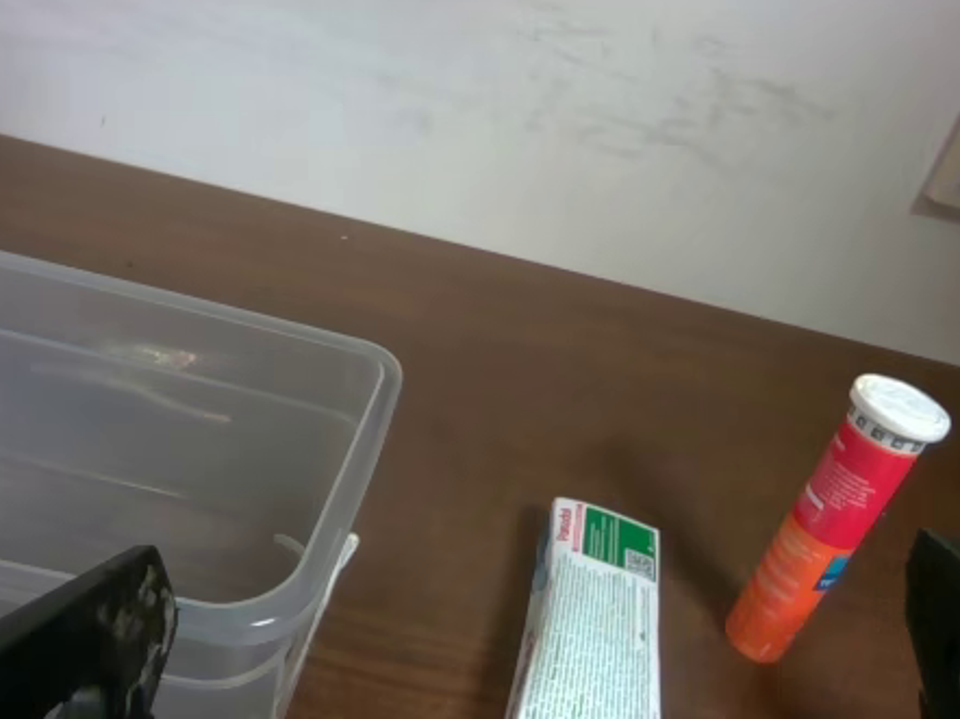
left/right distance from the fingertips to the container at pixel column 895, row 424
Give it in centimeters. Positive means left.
-13.2
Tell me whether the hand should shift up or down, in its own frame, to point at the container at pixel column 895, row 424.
down
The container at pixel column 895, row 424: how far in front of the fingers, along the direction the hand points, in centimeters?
13.5
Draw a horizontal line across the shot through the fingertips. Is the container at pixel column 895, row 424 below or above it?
above
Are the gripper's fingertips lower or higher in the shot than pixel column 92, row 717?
higher
